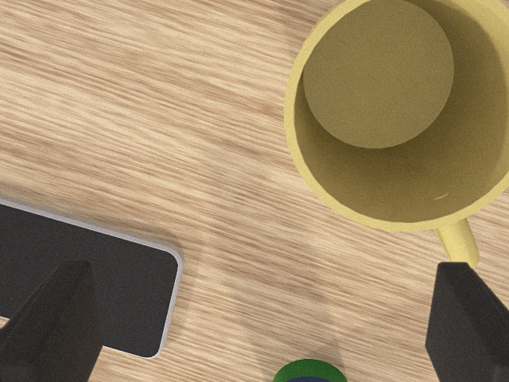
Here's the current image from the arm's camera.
Q1. Tell me the along-axis distance from the gripper's tips to the phone.
A1. ~158 mm

Q2. Tell me the along-axis distance from the gripper's tips to the mug.
A2. ~148 mm

Q3. Tell me the along-axis distance from the gripper's tips to the spot at pixel x=71, y=30.
A3. ~171 mm

Q4. Tell me the along-axis distance from the gripper's tips to the spot at pixel x=332, y=243.
A4. ~150 mm

Q5. Tell me the along-axis distance from the gripper's tips to the spot at pixel x=207, y=2.
A5. ~165 mm

Q6. What planar nudge makes the fingers point straight at the spot at pixel x=71, y=30?
A6. 92 mm to the left and 33 mm up

Q7. With depth held fixed, what translation aligns the gripper with the spot at pixel x=207, y=2?
A7. 26 mm to the left and 46 mm up

Q8. Am I to the right of the spot at pixel x=332, y=243, meaning I should slide left?
A8. no

